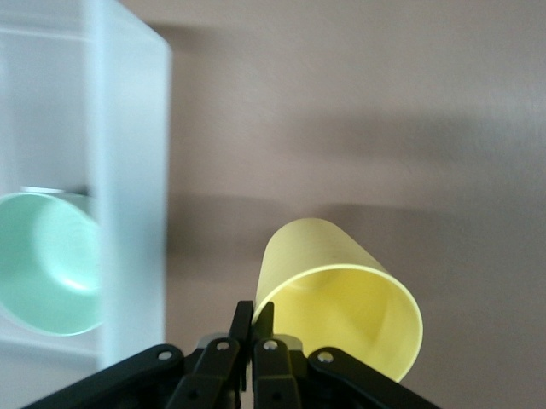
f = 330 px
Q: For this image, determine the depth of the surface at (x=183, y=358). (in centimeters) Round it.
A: 11
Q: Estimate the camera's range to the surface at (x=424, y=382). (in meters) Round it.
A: 0.29
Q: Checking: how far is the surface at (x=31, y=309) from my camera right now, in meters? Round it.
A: 0.28
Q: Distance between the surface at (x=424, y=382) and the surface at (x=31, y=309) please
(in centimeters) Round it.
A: 35
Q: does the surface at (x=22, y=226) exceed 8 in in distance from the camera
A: yes
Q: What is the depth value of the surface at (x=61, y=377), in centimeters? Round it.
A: 31
